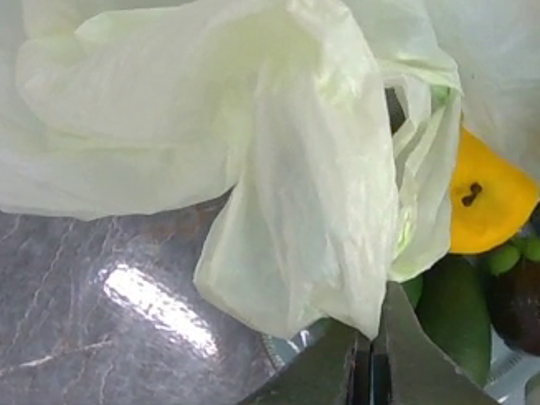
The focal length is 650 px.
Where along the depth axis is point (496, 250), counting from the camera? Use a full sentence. The estimated depth of point (496, 250) from the camera is 34cm.
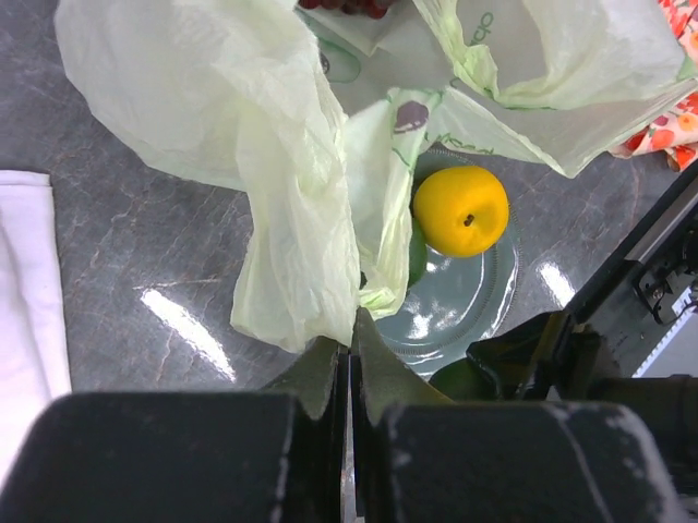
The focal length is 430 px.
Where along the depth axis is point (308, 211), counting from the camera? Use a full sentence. The estimated depth of point (308, 211) from the camera is 12cm.
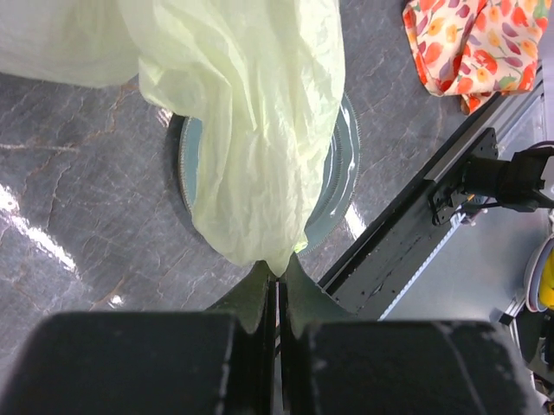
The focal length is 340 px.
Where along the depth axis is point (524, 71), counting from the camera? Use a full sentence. The estimated depth of point (524, 71) from the camera is 50cm.
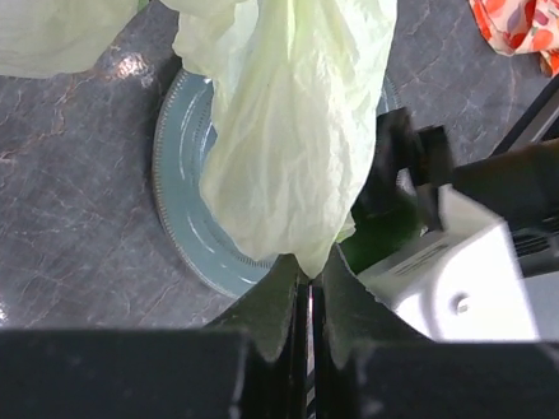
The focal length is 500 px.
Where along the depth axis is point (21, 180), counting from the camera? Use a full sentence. The estimated depth of point (21, 180) from the camera is 29cm.
